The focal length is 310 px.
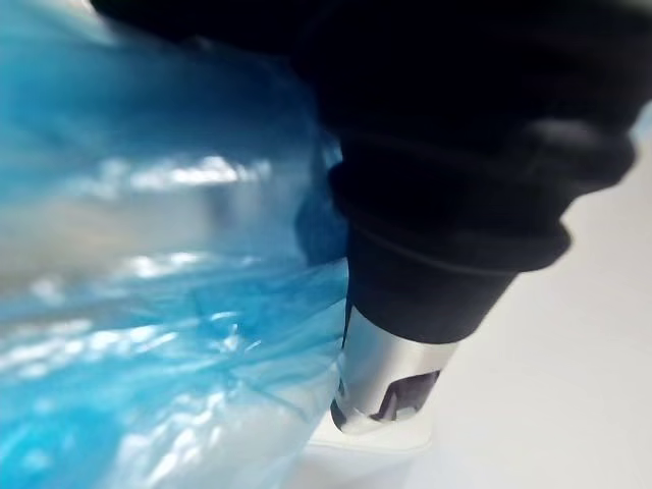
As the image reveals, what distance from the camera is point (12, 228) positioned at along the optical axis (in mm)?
97

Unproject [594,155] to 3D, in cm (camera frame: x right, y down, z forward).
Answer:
(6.1, -2.3, 7.2)

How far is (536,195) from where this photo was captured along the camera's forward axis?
0.07 m

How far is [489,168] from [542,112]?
0.047ft

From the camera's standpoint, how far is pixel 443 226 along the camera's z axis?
75 mm

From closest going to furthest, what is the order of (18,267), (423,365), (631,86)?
(631,86) < (18,267) < (423,365)

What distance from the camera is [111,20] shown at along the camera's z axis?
11.6 centimetres

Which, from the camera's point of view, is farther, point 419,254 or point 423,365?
point 423,365

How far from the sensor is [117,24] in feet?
0.38

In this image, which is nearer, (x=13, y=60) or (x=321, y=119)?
(x=321, y=119)

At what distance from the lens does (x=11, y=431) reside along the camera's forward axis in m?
0.09

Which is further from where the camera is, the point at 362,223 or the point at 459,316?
the point at 459,316

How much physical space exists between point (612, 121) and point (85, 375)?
19.1cm

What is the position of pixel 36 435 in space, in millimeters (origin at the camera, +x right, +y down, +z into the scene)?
(-106, 65, 107)

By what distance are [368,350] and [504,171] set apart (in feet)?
0.31

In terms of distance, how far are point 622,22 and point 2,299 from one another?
0.18 m

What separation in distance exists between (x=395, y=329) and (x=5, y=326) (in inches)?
5.07

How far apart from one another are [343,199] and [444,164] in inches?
1.03

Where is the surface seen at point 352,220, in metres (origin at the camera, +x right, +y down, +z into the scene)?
(0.005, -0.009, 0.083)

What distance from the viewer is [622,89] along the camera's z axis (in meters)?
0.06

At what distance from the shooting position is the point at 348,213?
0.08m

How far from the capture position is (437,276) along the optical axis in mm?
87

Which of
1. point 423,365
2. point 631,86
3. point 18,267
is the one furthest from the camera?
point 423,365
